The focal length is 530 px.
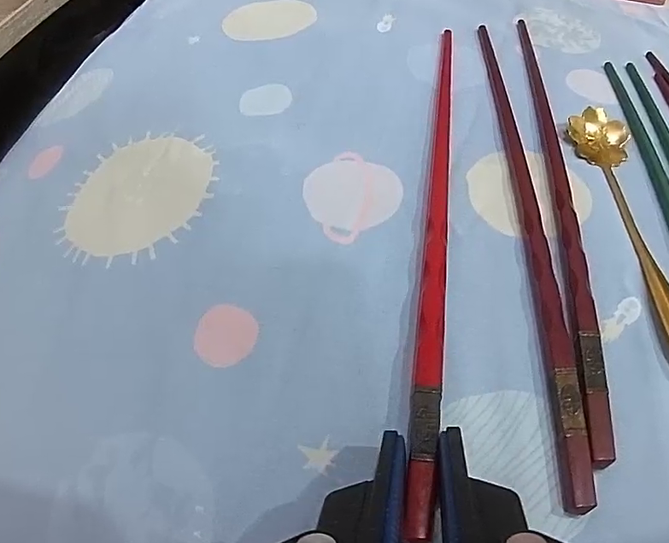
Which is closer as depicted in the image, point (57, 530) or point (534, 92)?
point (57, 530)

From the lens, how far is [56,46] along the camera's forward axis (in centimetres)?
29.6

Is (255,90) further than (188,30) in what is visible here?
No

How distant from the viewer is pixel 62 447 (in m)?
0.13

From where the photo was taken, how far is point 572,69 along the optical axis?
22.8cm

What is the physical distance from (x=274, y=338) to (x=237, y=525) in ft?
0.18

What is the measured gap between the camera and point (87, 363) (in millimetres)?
150

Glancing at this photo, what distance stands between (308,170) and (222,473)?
0.11m

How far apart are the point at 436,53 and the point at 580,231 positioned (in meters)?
0.12

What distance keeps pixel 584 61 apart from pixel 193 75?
19.6cm

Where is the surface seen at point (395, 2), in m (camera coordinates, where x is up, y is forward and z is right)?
(0.154, 0.272, 0.029)

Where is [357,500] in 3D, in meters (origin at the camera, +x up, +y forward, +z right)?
(-0.042, 0.090, 0.003)

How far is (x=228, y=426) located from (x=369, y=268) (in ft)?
0.21

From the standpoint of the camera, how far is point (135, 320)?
15.7 centimetres

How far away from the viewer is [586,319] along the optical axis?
0.466 ft

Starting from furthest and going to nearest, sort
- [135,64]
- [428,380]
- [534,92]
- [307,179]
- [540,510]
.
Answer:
[135,64]
[534,92]
[307,179]
[428,380]
[540,510]

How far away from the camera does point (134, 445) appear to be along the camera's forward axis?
133 mm

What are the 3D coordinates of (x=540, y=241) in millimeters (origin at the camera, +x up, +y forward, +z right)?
(11, 161, 66)

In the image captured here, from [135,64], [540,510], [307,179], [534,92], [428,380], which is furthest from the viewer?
[135,64]

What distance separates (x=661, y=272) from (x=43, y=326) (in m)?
0.21

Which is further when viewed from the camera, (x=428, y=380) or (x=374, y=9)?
(x=374, y=9)

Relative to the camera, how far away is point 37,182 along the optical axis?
0.21 m

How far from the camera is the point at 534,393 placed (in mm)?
133
